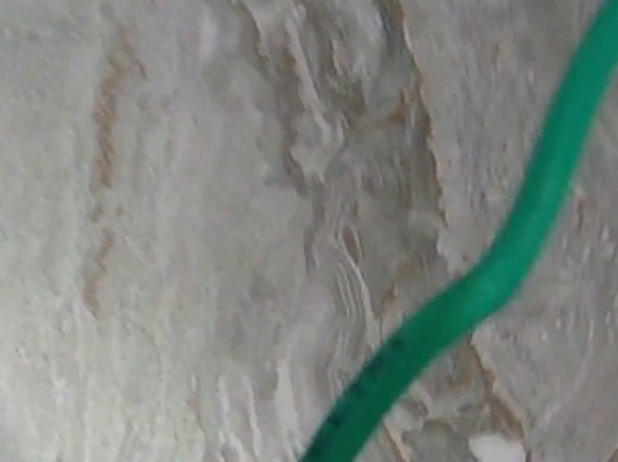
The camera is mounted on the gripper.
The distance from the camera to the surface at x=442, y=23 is 32.8 cm.
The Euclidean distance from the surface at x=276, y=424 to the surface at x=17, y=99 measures 17.8 cm.
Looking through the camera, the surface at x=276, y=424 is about 31.0 cm away.
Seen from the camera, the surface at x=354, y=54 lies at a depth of 33.0 cm.
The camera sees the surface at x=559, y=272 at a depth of 30.9 cm.
